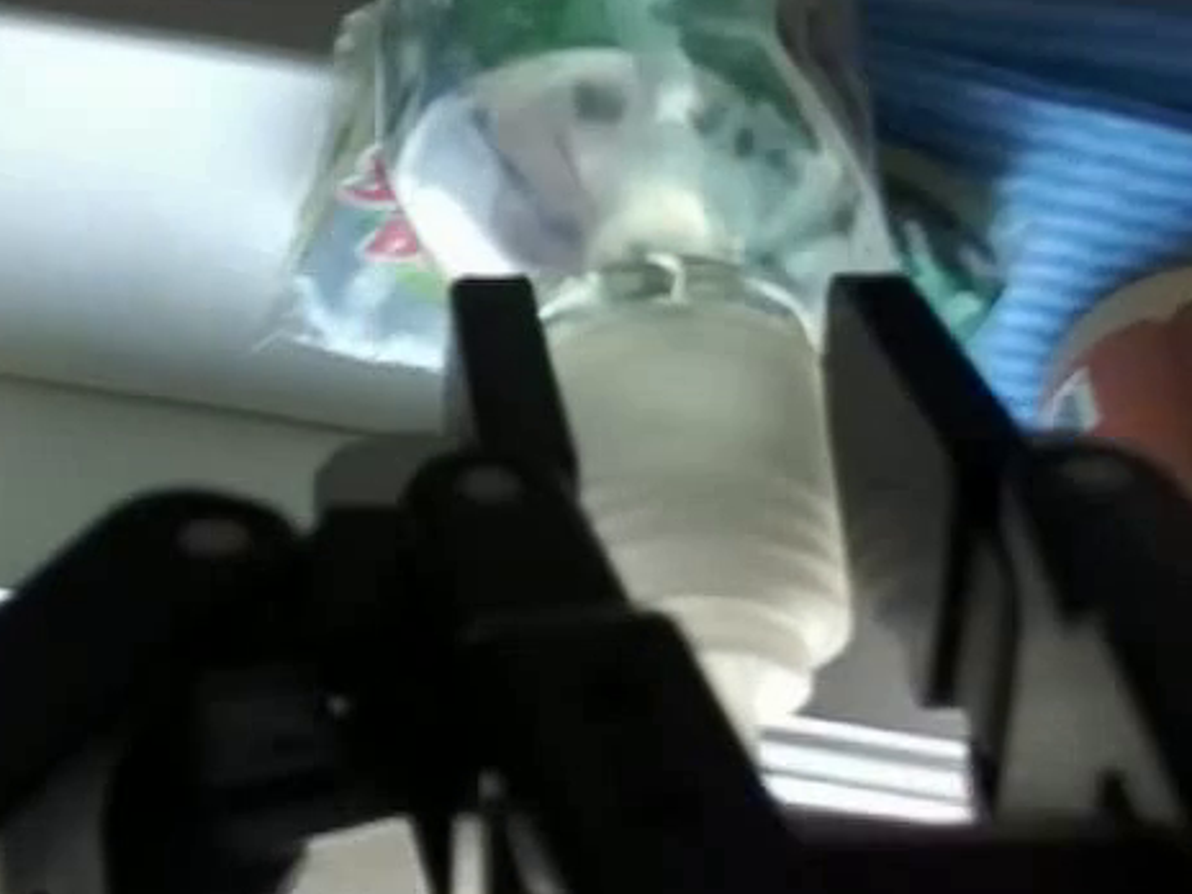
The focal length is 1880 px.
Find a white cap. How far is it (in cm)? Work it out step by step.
Location: (694, 384)
Edges: (672, 300), (763, 722)
Apparent span = sqrt((763 - 672)^2 + (722 - 300)^2) = 432 px
True span ≈ 3.8 cm
Depth = focal length * true span / apparent span = 1880 * 3.8 / 432 = 16.5 cm
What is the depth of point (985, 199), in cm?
34.9
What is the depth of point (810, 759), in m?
0.389
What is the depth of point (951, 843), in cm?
9.5
